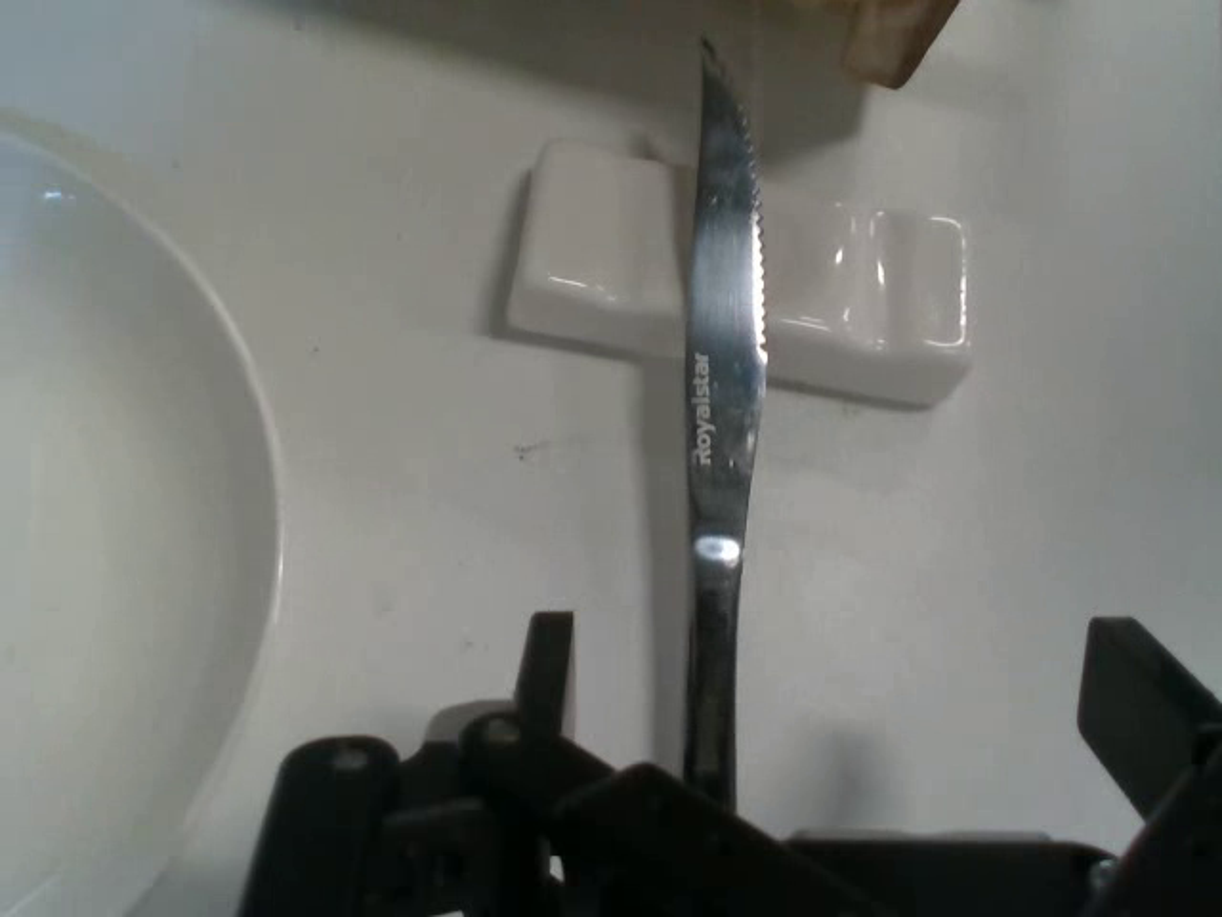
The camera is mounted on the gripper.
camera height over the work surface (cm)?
24.4
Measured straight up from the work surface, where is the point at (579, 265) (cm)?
1.8
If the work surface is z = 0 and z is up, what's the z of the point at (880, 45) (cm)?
3.1
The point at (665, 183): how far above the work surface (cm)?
1.7
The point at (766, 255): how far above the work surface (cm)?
2.0
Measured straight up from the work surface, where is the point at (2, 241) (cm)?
1.5
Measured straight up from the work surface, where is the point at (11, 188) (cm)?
2.3
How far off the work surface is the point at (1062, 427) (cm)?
0.0
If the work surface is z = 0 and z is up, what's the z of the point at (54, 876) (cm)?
1.5
